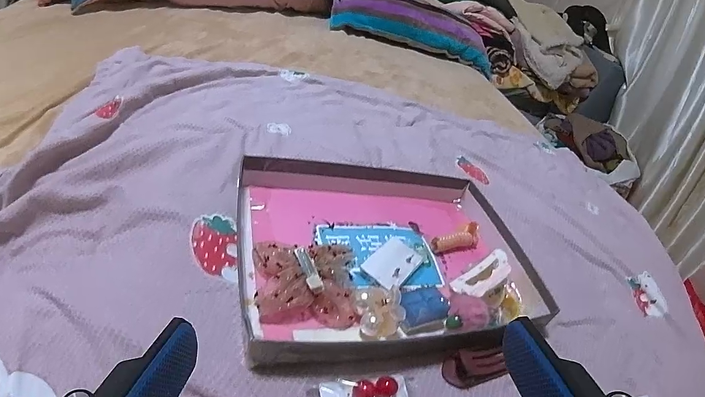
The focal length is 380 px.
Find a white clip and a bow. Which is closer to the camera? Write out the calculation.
White clip: pixel (487, 274), depth ≈ 35.1 cm
Bow: pixel (300, 289), depth ≈ 29.6 cm
Compare the depths: 29.6 < 35.1
Closer: bow
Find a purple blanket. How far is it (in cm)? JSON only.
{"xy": [103, 222], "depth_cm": 31.0}
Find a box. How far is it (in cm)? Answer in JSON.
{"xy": [520, 253], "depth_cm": 40.4}
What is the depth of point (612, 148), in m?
1.433
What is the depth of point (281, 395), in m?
0.246
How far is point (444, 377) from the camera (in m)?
0.290
